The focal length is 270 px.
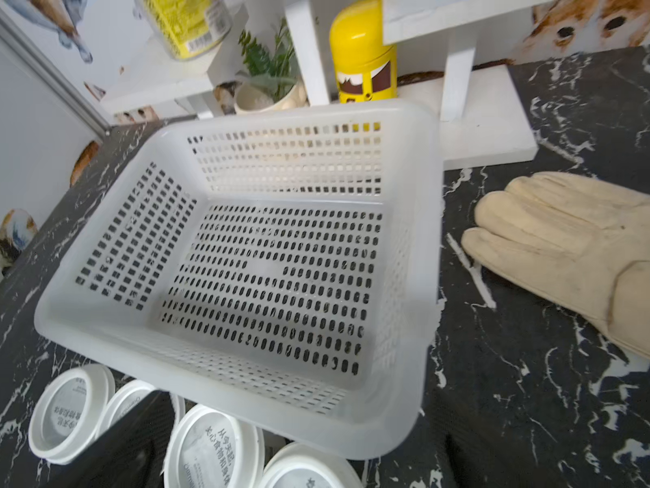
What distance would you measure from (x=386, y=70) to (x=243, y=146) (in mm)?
186

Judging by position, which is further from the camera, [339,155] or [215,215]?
[215,215]

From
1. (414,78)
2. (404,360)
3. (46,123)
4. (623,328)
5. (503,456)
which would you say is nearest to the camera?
(503,456)

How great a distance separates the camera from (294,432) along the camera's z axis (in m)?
0.148

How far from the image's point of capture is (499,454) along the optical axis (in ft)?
0.233

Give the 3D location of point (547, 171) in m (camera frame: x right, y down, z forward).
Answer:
(0.233, -0.071, 0.313)

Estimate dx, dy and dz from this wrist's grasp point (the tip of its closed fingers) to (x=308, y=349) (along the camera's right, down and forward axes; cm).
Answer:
(-0.9, 4.5, 17.2)

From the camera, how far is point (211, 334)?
0.970ft

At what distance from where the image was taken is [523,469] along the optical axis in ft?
0.218

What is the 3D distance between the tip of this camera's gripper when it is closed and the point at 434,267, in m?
0.117

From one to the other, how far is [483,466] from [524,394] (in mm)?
192

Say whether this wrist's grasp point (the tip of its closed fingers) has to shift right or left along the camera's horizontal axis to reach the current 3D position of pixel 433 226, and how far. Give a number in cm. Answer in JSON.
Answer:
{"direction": "right", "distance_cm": 7.9}

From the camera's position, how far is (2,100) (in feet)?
1.635

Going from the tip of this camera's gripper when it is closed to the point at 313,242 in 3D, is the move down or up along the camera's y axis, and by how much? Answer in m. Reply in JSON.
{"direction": "up", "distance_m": 0.053}

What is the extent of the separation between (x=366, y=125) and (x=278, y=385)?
23.6cm

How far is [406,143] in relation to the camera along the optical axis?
26.6 cm

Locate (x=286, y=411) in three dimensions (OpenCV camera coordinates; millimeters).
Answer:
(-23, 89, 154)

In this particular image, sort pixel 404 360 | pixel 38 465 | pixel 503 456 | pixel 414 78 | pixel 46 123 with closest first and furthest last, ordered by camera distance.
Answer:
pixel 503 456, pixel 404 360, pixel 38 465, pixel 414 78, pixel 46 123

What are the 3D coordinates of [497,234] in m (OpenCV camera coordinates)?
(0.167, -0.008, 0.285)

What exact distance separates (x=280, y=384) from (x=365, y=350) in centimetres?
8.5

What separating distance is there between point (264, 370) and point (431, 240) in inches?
7.00

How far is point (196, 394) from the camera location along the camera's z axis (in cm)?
16.9

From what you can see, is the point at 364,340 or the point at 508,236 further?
the point at 508,236

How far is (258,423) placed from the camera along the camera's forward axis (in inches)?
6.02

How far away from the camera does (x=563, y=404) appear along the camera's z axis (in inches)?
8.52

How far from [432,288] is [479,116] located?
0.275m

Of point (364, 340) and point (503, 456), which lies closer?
point (503, 456)
